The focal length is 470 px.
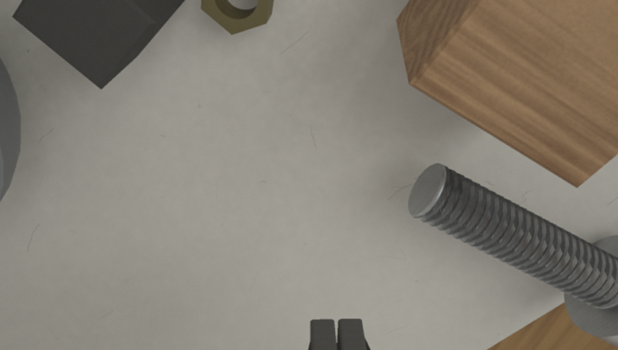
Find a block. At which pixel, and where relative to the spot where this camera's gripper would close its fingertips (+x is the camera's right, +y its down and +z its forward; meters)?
(523, 74), offset (0.037, -0.065, -0.033)

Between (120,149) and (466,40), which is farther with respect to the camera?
(120,149)

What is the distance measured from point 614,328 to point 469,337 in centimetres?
7.2

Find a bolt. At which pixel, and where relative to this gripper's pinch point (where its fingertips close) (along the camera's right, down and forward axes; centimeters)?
(525, 245), offset (6.2, -2.1, 2.1)

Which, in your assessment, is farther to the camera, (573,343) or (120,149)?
(573,343)

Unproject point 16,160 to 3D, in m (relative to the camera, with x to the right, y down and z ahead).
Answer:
(-0.092, -0.005, 0.148)

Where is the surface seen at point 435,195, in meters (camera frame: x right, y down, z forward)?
(0.038, 0.006, 0.144)

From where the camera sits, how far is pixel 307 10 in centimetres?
14.3

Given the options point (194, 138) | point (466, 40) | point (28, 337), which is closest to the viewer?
point (466, 40)

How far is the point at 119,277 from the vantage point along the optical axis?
21.9 cm

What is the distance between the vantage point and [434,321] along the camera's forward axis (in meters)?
0.216

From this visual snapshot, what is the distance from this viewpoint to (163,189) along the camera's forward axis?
187 mm

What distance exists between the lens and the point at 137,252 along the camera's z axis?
0.209 metres

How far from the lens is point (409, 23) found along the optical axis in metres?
0.125

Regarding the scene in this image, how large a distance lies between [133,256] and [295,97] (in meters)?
0.109

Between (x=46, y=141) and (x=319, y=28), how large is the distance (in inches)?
4.46

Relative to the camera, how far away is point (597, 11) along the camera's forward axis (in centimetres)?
8.9

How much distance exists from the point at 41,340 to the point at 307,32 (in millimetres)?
223

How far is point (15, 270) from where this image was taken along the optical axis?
22.3 centimetres
